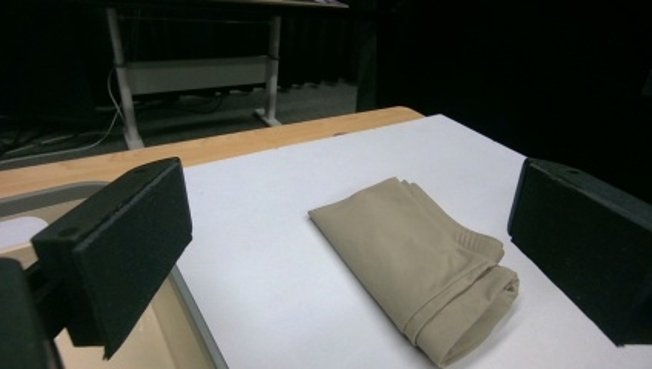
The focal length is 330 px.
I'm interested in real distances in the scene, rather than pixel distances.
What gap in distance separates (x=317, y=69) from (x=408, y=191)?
110.00 inches

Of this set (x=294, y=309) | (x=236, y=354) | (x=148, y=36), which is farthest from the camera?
(x=148, y=36)

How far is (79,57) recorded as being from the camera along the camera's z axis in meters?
1.589

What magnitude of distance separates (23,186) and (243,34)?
2053mm

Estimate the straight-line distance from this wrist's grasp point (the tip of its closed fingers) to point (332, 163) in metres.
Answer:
0.374

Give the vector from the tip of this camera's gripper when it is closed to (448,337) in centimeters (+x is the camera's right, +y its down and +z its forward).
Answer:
(8.5, 11.6, 13.5)

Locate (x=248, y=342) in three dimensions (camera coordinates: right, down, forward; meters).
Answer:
(-0.058, 0.117, 0.246)

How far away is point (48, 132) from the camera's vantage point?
170.7 cm

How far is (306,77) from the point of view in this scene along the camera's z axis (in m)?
2.946

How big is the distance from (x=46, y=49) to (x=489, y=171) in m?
1.930

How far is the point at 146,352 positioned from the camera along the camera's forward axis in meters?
0.228

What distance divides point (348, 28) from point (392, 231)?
2.961 m

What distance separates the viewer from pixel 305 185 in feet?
1.402

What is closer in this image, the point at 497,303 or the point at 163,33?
the point at 497,303

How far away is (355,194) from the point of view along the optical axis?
1.236 feet

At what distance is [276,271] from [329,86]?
2876 millimetres

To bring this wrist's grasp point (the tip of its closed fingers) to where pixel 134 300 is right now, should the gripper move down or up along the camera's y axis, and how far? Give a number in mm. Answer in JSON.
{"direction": "down", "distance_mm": 27}

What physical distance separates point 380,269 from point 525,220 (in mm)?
222

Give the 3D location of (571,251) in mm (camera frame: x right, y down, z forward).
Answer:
(54, 15, 73)

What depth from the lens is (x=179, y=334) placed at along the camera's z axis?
223 mm

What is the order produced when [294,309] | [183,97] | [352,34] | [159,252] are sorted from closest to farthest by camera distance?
[159,252], [294,309], [183,97], [352,34]

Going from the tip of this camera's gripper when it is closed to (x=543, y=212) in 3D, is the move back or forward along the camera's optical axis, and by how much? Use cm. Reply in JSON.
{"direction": "back", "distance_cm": 2.8}

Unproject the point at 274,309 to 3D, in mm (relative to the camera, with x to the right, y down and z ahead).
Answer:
(-42, 102, 272)

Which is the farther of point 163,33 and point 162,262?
point 163,33

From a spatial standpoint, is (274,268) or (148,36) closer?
(274,268)

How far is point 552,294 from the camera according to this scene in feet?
1.084

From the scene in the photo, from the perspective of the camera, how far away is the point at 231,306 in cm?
26.9
